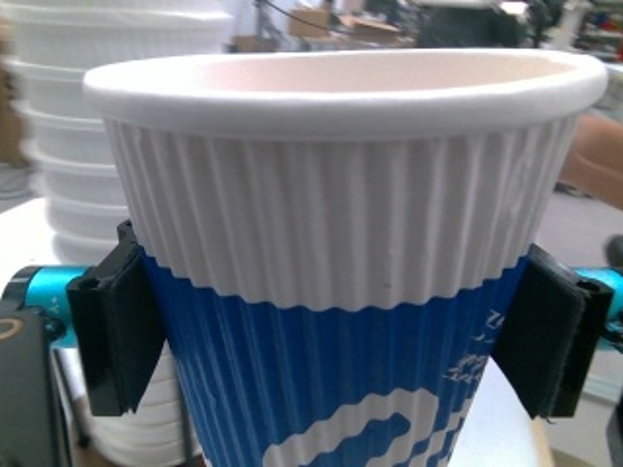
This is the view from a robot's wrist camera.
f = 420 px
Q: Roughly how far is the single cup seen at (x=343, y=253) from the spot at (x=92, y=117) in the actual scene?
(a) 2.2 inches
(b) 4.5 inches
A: (b) 4.5 inches
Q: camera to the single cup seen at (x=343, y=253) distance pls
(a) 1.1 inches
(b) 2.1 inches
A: (b) 2.1 inches
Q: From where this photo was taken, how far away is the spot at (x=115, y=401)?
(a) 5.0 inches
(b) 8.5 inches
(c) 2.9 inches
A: (c) 2.9 inches
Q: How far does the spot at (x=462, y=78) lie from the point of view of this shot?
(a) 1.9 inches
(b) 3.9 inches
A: (b) 3.9 inches
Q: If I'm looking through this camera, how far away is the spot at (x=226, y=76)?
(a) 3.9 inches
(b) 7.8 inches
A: (a) 3.9 inches
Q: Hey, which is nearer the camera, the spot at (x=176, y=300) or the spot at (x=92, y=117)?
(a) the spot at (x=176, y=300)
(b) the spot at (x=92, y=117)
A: (a) the spot at (x=176, y=300)
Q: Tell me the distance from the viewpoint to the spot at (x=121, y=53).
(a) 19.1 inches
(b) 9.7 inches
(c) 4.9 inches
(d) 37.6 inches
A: (c) 4.9 inches
